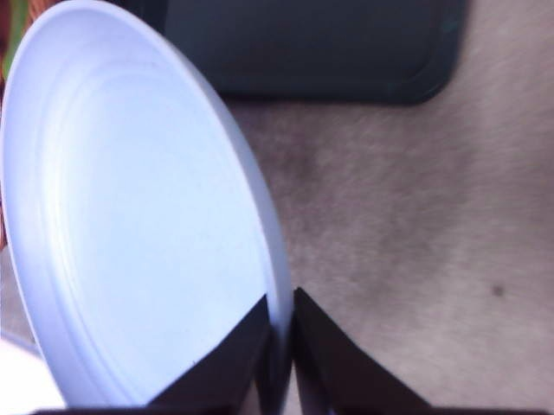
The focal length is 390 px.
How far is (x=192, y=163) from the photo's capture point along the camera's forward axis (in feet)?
0.457

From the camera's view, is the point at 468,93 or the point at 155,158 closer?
the point at 155,158

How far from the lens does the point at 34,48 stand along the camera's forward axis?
0.159m

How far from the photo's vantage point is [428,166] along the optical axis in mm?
210

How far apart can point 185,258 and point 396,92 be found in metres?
0.142

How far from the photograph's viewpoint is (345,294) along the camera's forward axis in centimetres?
22.3

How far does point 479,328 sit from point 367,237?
0.231 ft

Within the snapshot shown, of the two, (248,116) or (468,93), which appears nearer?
(468,93)

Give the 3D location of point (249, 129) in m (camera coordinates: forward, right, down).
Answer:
(0.260, -0.023, -0.051)

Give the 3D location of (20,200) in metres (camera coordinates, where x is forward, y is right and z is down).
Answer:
(0.213, -0.143, -0.003)

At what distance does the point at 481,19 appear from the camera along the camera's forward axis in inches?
8.01

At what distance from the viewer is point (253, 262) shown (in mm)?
127

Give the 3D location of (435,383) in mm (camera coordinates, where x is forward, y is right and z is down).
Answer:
(200, 77, 90)

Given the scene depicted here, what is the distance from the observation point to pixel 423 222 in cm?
20.8

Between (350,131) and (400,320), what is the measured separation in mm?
109

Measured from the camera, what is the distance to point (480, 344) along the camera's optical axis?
0.632 feet

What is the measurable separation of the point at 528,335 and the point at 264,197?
0.162m

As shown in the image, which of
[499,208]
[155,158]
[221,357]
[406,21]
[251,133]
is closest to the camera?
[221,357]

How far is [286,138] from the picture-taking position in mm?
248

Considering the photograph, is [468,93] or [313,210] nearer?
[468,93]

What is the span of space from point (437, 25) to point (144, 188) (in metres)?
0.170

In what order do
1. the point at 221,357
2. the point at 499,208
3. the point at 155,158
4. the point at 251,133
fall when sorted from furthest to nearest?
the point at 251,133 → the point at 499,208 → the point at 155,158 → the point at 221,357

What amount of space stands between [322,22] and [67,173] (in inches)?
6.62
